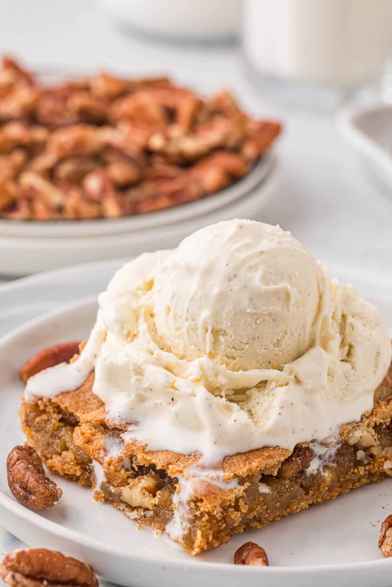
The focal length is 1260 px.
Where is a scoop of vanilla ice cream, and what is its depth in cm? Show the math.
Location: (239, 296)
Edge pixels: (155, 297), (321, 295)
Size in the image = √((321 - 155)² + (297 - 295)²) = 166 px
True size ≈ 5.0 cm
Distance from the camera = focal length · true size / size in the image = 1260 · 5.0 / 166 = 38.0 cm
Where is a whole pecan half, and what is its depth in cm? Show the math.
Location: (30, 479)
Edge pixels: (12, 448), (47, 509)
Size in the image = √((47 - 12)² + (509 - 448)²) = 70 px
True size ≈ 2.1 cm
Distance from the camera = focal length · true size / size in the image = 1260 · 2.1 / 70 = 37.8 cm
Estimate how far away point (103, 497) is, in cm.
38.4
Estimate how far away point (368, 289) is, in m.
0.481
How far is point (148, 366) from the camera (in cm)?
38.0
